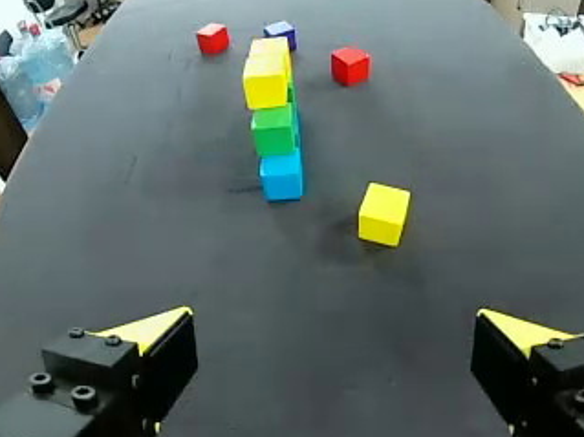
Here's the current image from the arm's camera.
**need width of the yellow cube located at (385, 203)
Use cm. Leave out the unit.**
3.4

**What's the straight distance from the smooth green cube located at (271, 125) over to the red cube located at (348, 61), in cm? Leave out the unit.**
15.6

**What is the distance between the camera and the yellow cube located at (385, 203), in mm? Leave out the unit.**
275

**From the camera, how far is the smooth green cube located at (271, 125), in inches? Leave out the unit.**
11.3

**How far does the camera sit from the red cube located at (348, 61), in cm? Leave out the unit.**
40.1

